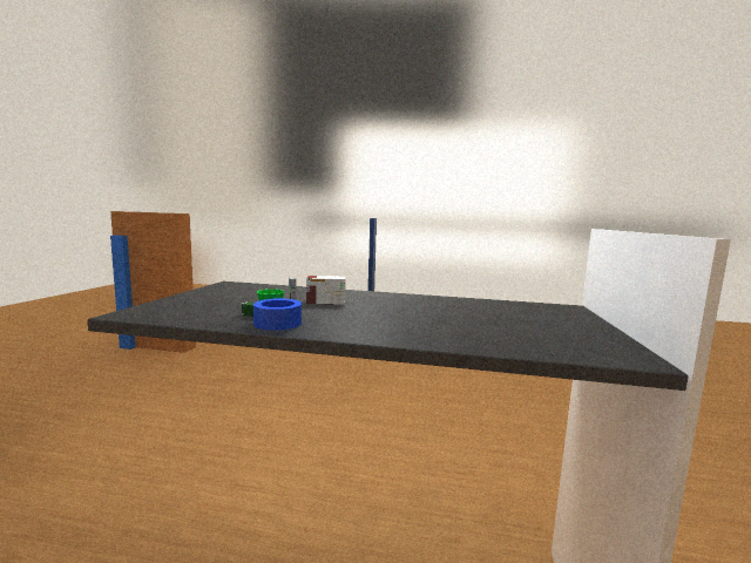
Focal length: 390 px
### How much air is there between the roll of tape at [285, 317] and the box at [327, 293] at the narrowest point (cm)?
15.9

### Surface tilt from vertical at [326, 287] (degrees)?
0

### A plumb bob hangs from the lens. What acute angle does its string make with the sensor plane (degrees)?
10

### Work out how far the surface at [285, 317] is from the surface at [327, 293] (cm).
26.8

